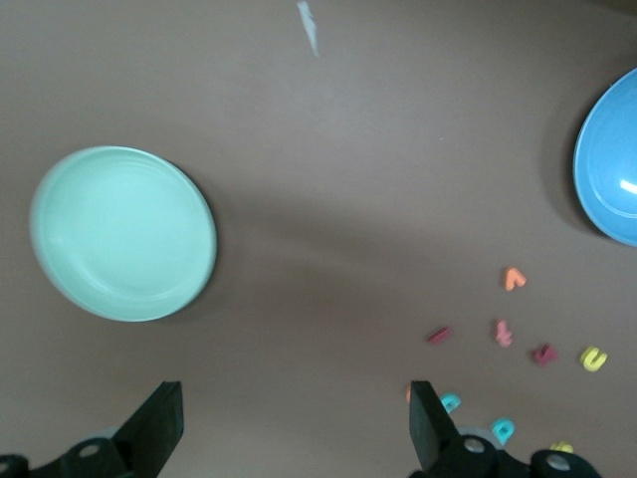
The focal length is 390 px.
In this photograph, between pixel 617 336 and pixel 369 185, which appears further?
pixel 617 336

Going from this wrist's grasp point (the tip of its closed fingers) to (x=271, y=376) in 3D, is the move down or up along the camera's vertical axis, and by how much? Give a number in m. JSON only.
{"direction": "down", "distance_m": 0.107}

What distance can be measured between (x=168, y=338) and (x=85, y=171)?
0.21 m

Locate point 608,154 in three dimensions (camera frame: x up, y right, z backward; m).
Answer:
(0.096, 0.311, -0.413)

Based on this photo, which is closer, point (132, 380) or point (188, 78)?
point (188, 78)

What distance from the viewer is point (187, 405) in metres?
0.50

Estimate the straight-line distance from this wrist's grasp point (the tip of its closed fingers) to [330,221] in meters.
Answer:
0.29

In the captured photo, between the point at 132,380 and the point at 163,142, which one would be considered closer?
the point at 163,142

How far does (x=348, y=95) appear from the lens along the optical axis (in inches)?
16.16

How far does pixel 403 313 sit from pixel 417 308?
0.058 feet

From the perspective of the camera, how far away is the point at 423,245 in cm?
44.7

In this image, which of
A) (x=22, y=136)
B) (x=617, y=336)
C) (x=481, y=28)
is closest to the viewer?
(x=481, y=28)

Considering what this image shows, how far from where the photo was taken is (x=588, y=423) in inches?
19.67

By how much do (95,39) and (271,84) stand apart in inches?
7.43

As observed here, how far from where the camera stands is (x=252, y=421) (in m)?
0.50

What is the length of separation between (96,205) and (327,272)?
0.28 m

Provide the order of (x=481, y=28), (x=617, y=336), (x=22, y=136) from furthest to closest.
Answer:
(x=617, y=336)
(x=22, y=136)
(x=481, y=28)

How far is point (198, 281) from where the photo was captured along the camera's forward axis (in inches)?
17.16

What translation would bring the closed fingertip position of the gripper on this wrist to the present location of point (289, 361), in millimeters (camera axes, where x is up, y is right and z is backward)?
(-86, -30, -318)

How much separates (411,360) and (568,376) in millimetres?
202

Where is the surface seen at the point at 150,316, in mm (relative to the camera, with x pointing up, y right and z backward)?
(-84, -197, -443)

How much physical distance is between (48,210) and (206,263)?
0.598 ft

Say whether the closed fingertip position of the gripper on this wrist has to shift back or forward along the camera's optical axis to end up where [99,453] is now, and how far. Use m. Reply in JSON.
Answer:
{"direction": "back", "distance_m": 0.063}

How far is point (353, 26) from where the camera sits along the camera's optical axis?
1.297 feet

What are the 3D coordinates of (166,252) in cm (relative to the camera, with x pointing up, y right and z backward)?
(-1.0, -17.9, -44.5)

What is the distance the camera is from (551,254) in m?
0.45

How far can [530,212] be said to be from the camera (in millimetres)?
437
